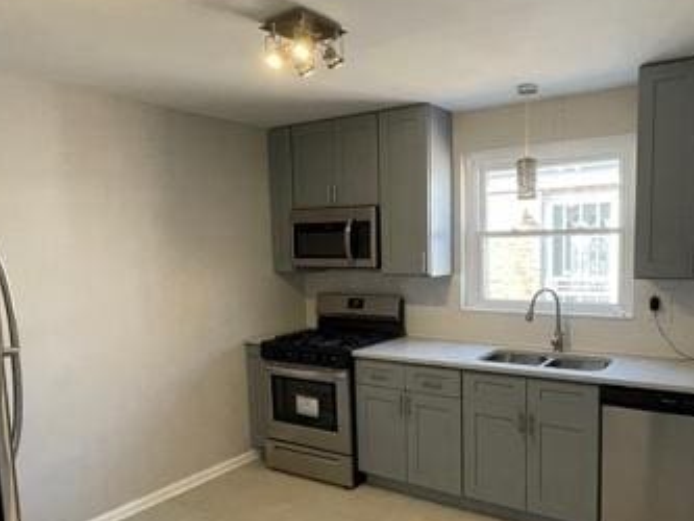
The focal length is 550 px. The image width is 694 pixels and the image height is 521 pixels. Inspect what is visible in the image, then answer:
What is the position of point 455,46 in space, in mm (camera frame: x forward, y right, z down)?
(2490, 504, -942)

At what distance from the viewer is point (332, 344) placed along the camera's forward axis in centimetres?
370

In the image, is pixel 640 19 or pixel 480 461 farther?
pixel 480 461

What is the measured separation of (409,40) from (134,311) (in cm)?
226

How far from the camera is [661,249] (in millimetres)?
2571

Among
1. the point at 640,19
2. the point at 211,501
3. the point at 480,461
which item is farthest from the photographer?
the point at 211,501

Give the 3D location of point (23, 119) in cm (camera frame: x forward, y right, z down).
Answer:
(315, -156, -68)

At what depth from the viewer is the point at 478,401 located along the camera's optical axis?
9.62 ft

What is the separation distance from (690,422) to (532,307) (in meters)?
1.20

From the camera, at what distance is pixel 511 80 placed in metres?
2.94

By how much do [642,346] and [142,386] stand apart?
2975 millimetres

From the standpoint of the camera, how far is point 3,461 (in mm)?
2264

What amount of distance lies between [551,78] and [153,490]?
3.34 m

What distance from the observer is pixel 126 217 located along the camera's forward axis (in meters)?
3.54

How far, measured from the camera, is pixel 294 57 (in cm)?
231

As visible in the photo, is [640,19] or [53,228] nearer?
[640,19]

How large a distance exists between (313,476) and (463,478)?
110 centimetres

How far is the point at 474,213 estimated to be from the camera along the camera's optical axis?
3631mm

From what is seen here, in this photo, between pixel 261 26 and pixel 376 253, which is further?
pixel 376 253

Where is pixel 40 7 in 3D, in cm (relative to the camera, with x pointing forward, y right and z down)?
(232, -107, -91)

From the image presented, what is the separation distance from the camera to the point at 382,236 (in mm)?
3702

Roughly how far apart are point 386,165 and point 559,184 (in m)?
1.11

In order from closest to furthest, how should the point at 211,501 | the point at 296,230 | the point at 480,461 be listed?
the point at 480,461, the point at 211,501, the point at 296,230
